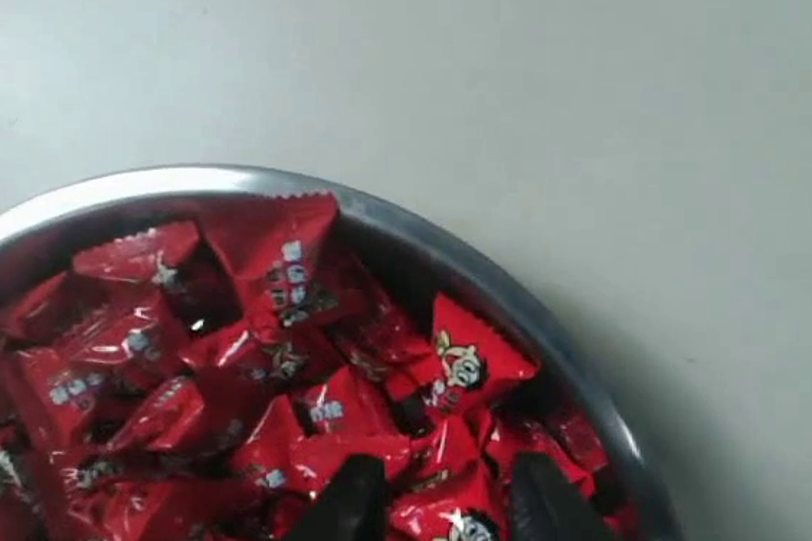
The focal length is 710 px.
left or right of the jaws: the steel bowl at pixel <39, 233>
left
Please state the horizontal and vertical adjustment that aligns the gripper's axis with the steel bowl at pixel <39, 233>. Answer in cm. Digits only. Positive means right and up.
-10.0, 2.9
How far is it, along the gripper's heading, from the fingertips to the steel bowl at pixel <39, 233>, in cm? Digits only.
7.3
